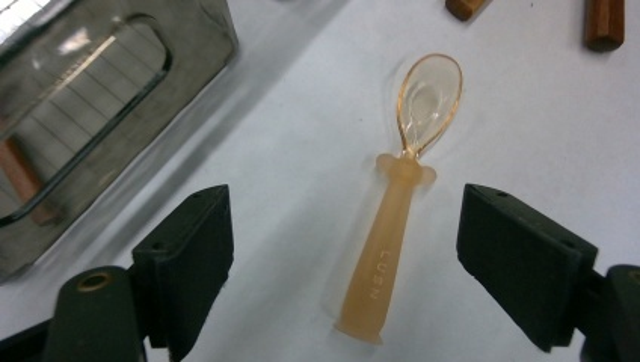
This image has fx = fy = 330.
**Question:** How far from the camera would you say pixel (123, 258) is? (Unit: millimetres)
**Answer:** 142 mm

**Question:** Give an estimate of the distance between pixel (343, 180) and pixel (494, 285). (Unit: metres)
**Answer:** 0.083 m

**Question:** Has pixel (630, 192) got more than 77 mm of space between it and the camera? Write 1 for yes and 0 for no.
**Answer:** 1

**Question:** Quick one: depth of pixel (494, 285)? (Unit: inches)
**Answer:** 3.3 in

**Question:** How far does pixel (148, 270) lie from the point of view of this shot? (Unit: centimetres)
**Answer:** 6.3 cm

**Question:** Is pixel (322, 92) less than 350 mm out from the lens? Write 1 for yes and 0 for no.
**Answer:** 1

